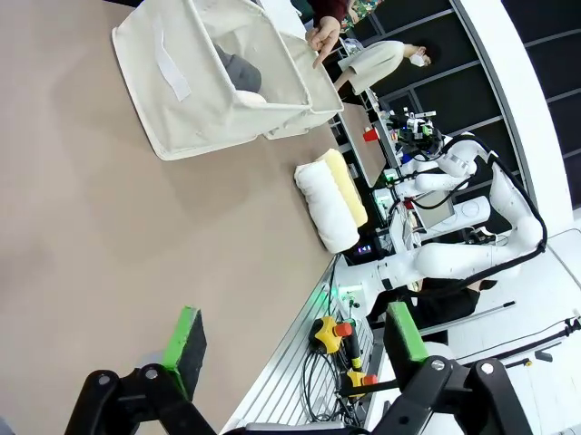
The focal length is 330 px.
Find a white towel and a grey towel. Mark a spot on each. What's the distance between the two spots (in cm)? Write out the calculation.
White towel: pixel (329, 212), depth ≈ 71.4 cm
Grey towel: pixel (245, 76), depth ≈ 52.4 cm
Difference across the image ≈ 28.1 cm
Depth difference = 71.4 − 52.4 = 19.0 cm
Total distance = √(difference across the image² + depth difference²) = √(28.1² + 19.0²) = 33.9 cm
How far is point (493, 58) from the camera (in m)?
3.152
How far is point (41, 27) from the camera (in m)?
0.253
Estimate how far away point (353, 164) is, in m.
2.015
